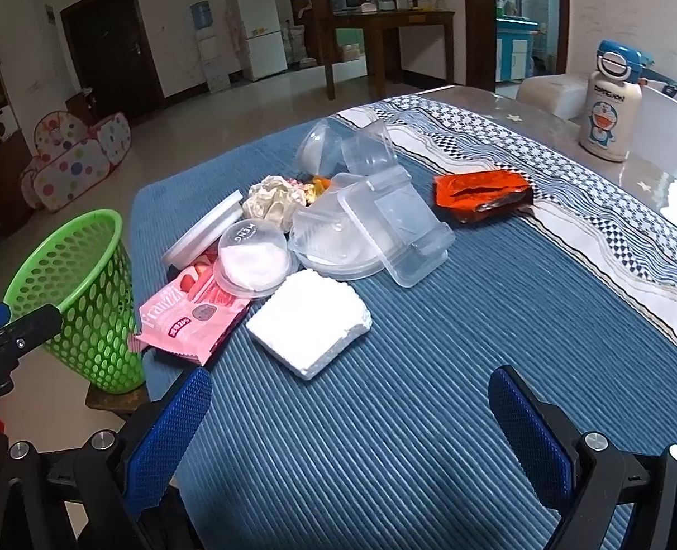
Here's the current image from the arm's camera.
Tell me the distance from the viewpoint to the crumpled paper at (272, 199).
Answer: The camera is 28 cm from the crumpled paper at (272, 199).
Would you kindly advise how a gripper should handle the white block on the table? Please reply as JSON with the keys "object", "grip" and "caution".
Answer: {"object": "white block", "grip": "hold gently by two opposite sides", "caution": "avoid squeezing hard, as it may crumble"}
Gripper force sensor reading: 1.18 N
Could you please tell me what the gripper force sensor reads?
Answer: 1.18 N
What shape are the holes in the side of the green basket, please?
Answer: Rounded ovals
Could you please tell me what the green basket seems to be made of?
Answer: Plastic
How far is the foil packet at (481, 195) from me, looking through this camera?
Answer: That's 28 cm.
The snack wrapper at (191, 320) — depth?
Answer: Maybe 23 cm.
